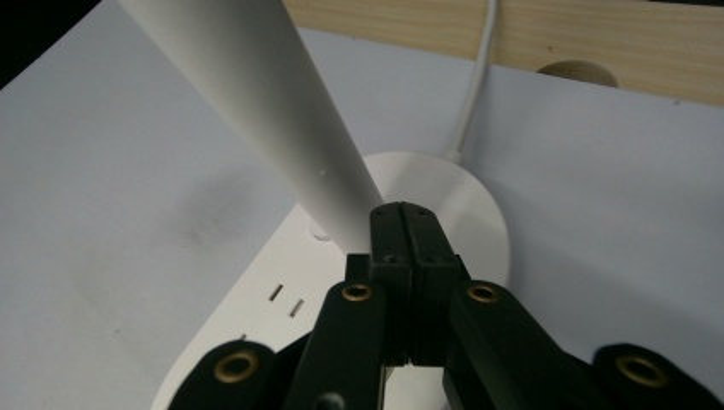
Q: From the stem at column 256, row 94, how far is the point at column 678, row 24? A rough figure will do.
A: 25 centimetres.
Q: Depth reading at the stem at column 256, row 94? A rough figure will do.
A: 7 centimetres.
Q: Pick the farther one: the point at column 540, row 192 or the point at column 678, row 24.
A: The point at column 678, row 24.
